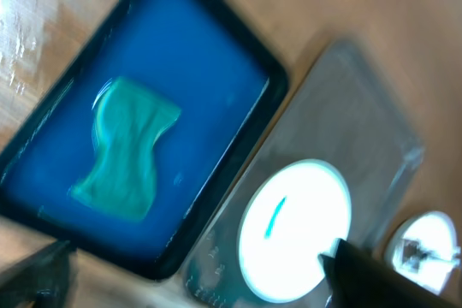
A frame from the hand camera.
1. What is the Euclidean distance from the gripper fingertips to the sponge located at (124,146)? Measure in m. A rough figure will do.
0.18
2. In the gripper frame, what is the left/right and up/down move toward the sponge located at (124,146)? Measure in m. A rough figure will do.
left by 0.07; down by 0.03
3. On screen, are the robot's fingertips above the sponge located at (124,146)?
no
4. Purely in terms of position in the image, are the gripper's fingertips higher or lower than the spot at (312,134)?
lower
